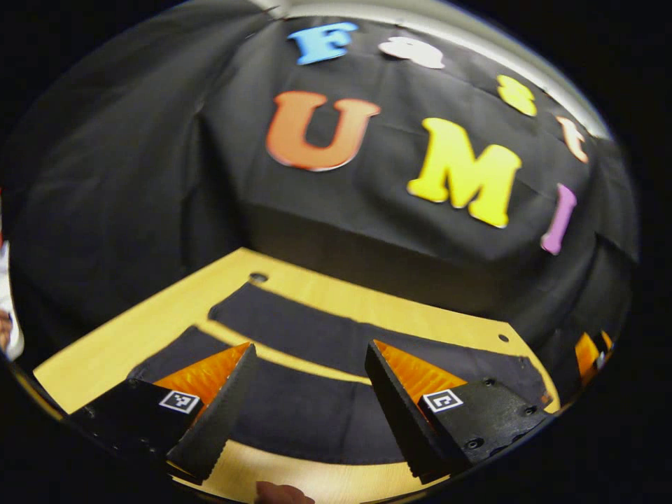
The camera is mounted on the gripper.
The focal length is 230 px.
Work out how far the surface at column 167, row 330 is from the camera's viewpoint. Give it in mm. Roughly 305mm.
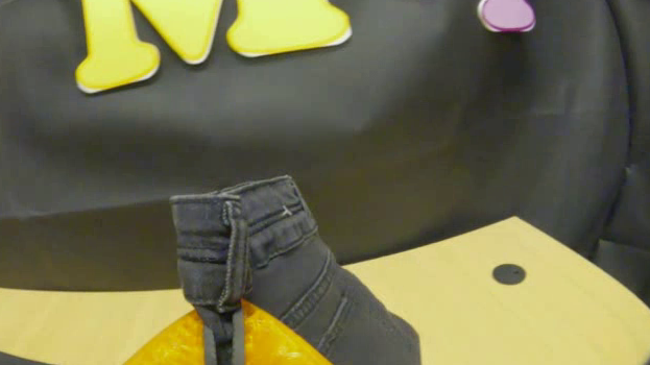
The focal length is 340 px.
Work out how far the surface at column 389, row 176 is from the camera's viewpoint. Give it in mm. Roughly 516mm.
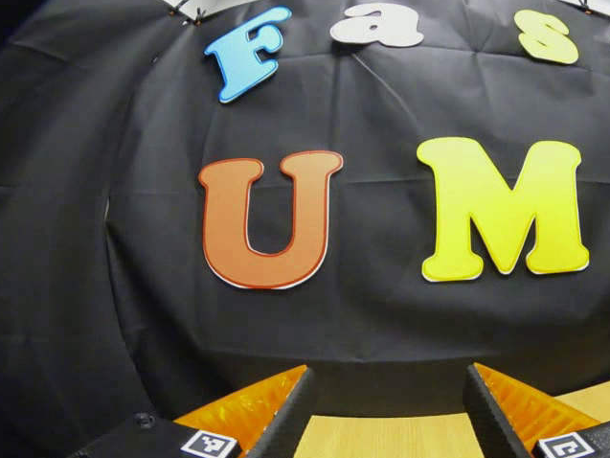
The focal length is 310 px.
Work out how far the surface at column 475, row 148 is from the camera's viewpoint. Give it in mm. Roughly 497mm.
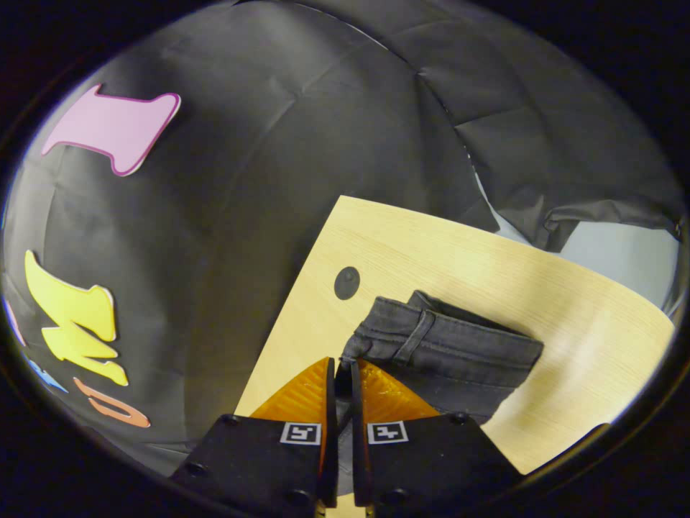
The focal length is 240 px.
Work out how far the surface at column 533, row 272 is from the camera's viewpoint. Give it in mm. Roughly 167mm.
